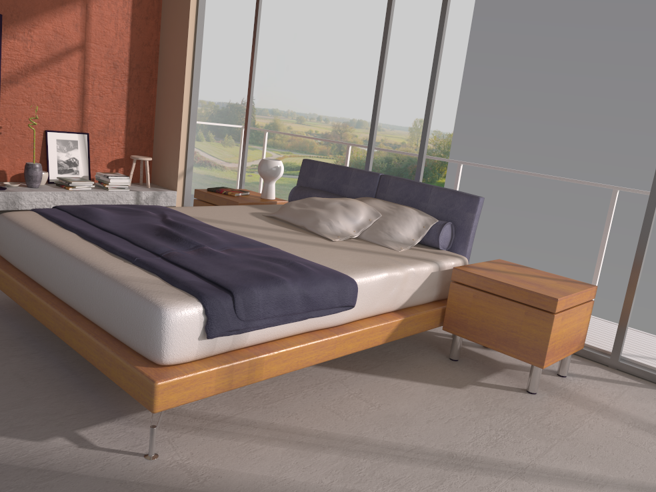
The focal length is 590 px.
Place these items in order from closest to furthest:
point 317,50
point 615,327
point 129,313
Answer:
point 129,313, point 615,327, point 317,50

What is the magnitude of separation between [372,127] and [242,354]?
292 centimetres

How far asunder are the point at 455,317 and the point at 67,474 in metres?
2.18

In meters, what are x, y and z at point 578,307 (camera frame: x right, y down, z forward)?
(1.38, 0.34, 3.25)

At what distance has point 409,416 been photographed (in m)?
2.78

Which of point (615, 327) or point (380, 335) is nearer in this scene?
point (380, 335)

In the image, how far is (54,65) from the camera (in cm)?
609

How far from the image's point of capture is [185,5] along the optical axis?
6.46 m

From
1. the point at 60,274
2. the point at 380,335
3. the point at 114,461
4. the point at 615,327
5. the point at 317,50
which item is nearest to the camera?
the point at 114,461

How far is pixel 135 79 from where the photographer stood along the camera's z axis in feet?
22.2

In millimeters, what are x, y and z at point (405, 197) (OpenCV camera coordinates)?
(548, -344, 4205)

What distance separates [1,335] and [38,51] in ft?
13.0

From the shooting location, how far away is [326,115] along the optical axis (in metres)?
23.5

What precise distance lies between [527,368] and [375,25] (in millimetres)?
21467

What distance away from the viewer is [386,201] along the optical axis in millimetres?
4167

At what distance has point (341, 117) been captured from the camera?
23.5 m

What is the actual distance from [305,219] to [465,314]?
1223mm

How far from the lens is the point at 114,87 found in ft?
21.7

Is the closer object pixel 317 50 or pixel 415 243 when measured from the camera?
pixel 415 243

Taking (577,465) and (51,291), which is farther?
(51,291)

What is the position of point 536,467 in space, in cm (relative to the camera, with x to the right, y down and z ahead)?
(87, 93, 248)

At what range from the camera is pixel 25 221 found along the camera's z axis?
3.20 meters

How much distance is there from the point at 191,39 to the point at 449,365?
189 inches
